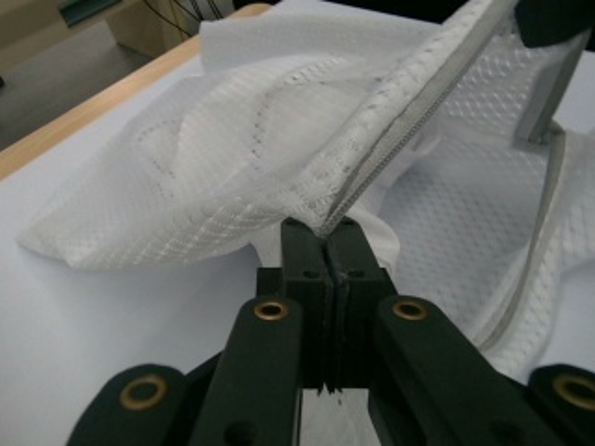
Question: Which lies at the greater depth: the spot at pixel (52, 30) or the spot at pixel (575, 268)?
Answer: the spot at pixel (52, 30)

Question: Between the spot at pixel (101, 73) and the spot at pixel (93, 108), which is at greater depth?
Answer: the spot at pixel (101, 73)

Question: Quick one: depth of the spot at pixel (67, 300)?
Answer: 25.6 cm

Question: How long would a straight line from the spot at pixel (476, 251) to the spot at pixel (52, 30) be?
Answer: 141.1 cm

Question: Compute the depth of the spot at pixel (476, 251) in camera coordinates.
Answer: 24.0 cm

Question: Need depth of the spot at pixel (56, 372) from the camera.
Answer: 22.6 cm

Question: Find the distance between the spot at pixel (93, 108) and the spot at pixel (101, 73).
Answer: 146.7 cm

